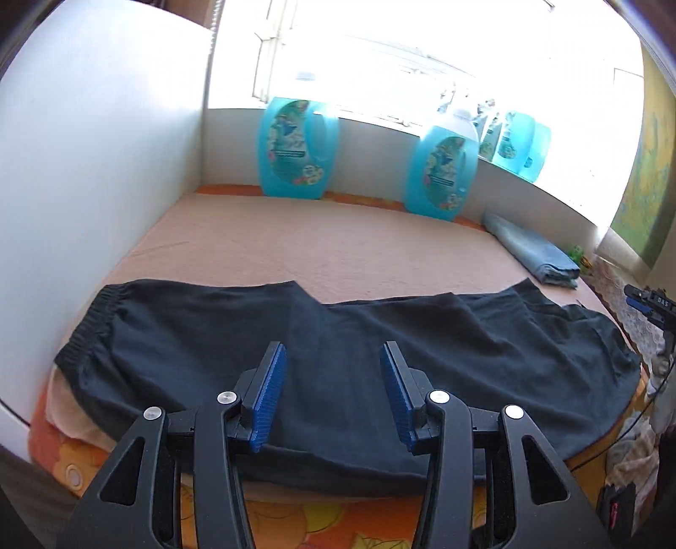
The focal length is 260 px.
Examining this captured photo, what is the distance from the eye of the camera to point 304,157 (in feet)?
1.597

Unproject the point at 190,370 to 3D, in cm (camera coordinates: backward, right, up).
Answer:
(-17.9, -11.5, -7.3)

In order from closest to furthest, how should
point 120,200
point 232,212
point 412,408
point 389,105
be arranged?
point 412,408 → point 120,200 → point 232,212 → point 389,105

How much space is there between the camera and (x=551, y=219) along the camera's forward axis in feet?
2.162

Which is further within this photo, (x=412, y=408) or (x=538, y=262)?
(x=538, y=262)

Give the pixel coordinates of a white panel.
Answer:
[97, 148]

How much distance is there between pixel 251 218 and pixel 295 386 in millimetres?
321

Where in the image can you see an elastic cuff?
(91,321)

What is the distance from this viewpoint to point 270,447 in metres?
0.134

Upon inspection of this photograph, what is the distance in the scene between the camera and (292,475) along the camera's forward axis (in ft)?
0.419

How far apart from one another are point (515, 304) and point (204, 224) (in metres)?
0.506

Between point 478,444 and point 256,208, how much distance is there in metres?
0.484

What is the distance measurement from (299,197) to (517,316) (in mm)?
472

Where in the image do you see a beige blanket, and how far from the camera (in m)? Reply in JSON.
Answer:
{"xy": [317, 237], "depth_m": 0.407}

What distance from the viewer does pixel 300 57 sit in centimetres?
93.3

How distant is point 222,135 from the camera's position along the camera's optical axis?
0.501m

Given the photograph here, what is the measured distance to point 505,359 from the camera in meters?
0.236

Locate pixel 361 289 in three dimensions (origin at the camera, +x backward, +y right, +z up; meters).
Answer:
(-0.316, 0.035, -0.011)

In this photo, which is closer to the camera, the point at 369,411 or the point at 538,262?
the point at 369,411

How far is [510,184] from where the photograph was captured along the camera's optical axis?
1.954 ft
